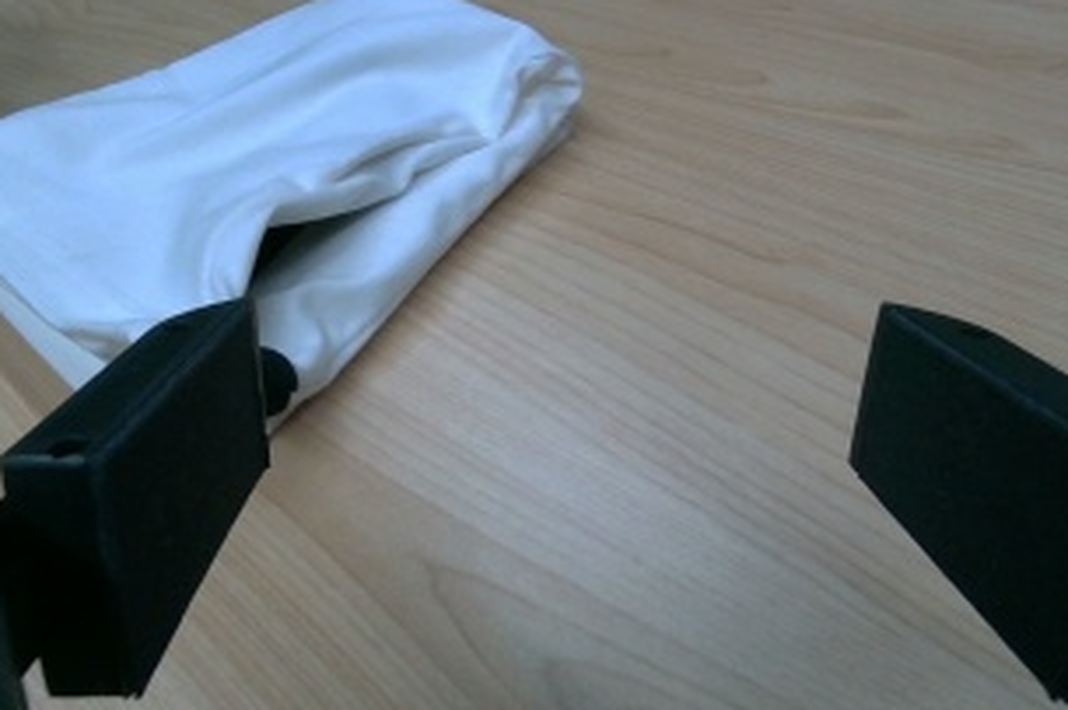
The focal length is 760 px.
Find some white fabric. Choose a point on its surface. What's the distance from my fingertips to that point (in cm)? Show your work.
Where the fingertips would meet: at (549, 333), depth ≈ 11.2 cm
White fabric: at (351, 124), depth ≈ 24.4 cm
Ahead = object depth - fingertip depth = 24.4 - 11.2 = 13.2 cm
Right of the fingertips ≈ -5.3 cm
Down from the fingertips ≈ -6.0 cm
Distance = sqrt(ahead^2 + right^2 + down^2) = sqrt(13.2^2 + (-5.3)^2 + (-6.0)^2) = 15.4 cm
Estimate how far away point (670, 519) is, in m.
0.163
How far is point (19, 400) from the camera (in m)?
0.205
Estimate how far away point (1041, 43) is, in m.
0.292
